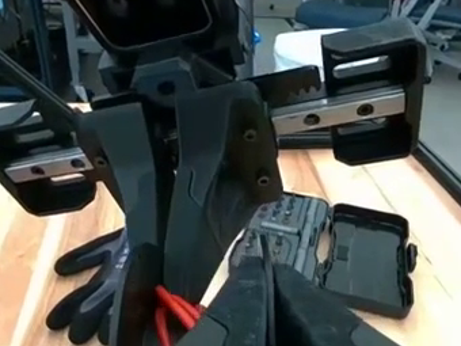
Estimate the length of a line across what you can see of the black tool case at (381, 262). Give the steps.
Physical size ~ 8.7 cm
Edges: (329, 252), (411, 269)
Size in pixels = sqrt((411 - 329)**2 + (269 - 252)**2) = 84 px
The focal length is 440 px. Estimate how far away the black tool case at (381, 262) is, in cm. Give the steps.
Distance = focal length * physical size / size in pixels = 440 * 8.7 / 84 = 45.6 cm
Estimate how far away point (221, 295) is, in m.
0.084
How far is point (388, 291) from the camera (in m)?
0.452
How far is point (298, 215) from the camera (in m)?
0.527
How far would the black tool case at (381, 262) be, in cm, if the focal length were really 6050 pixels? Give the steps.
Distance = focal length * physical size / size in pixels = 6050 * 8.7 / 84 = 626.6 cm
